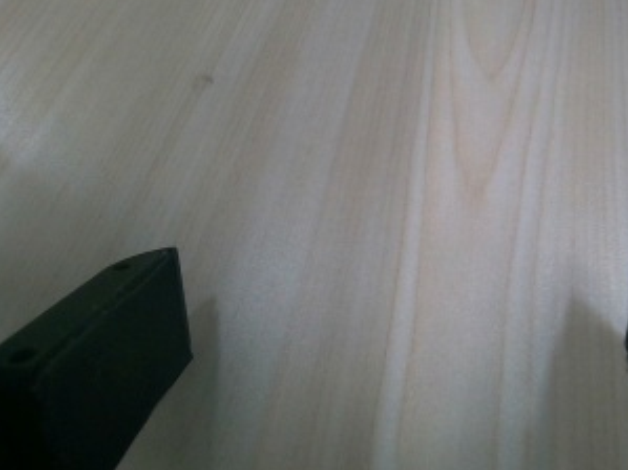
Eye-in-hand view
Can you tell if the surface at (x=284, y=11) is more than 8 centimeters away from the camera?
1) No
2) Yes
2
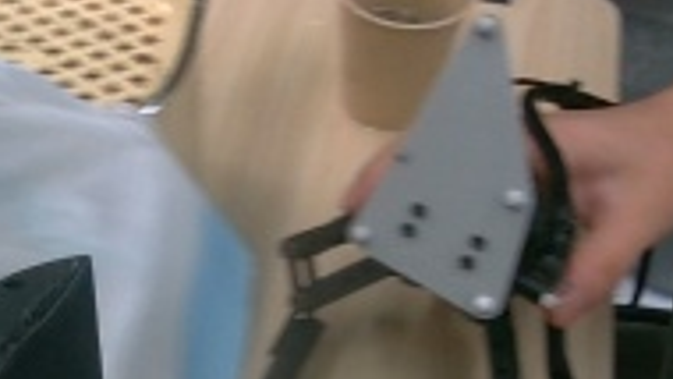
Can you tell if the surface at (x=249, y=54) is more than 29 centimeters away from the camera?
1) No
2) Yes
2
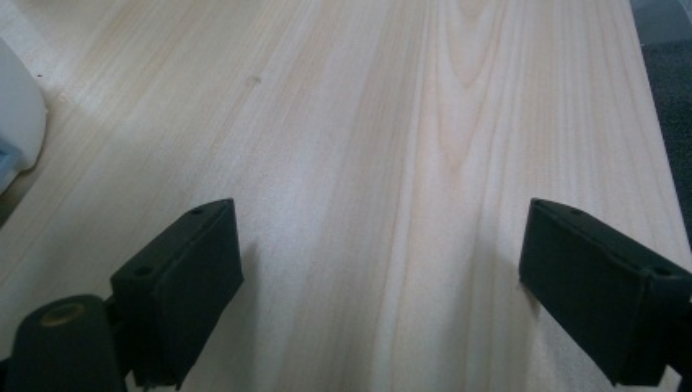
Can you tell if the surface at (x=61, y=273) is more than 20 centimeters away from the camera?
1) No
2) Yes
1
